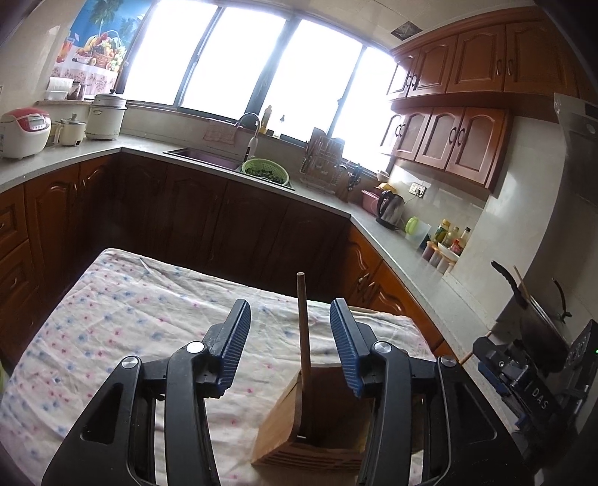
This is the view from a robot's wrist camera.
What distance is the spot at <234, 147> from the camera at?
=> 1584 millimeters
Which of the spot at <465, 339> or the spot at <153, 271> is the shorter distance from the camera?
=> The spot at <153, 271>
I want to know how far the spot at <236, 317> is from the spot at <234, 146>.
=> 1709 millimeters
